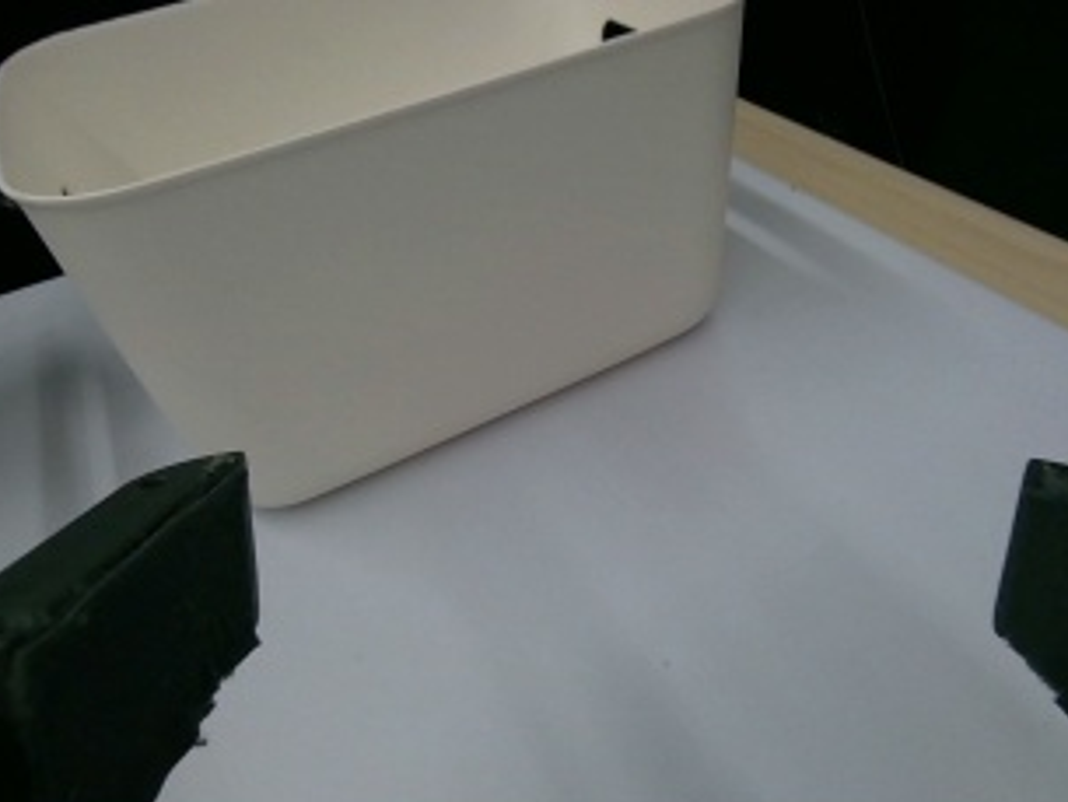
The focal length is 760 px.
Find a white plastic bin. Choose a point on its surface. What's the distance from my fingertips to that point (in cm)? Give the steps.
Where the fingertips would meet: at (608, 478), depth ≈ 11.2 cm
White plastic bin: at (372, 201), depth ≈ 23.6 cm
Ahead = object depth − fingertip depth = 23.6 − 11.2 = 12.4 cm
Right of the fingertips ≈ -6.3 cm
Down from the fingertips ≈ -7.7 cm
Distance = √(ahead² + right² + down²) = √(12.4² + (-6.3)² + (-7.7)²) = 15.9 cm
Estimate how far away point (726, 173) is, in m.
0.310
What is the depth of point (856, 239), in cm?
40.0
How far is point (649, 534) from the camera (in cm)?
28.3
